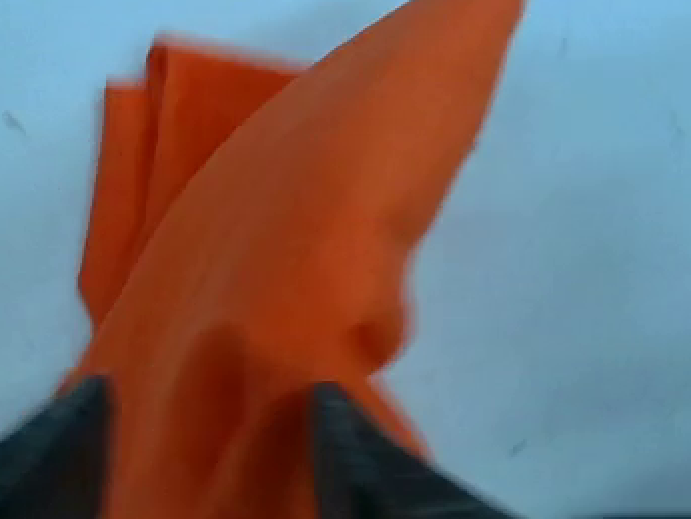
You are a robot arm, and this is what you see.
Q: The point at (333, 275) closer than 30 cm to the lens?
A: yes
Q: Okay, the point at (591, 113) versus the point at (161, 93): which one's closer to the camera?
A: the point at (161, 93)
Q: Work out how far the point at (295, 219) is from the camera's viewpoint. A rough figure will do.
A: 19 cm
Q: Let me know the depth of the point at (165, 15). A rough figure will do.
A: 34 cm
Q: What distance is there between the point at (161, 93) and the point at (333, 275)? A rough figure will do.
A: 17 cm
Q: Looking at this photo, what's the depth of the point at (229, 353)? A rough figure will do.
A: 18 cm
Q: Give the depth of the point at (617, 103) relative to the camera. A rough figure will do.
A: 41 cm
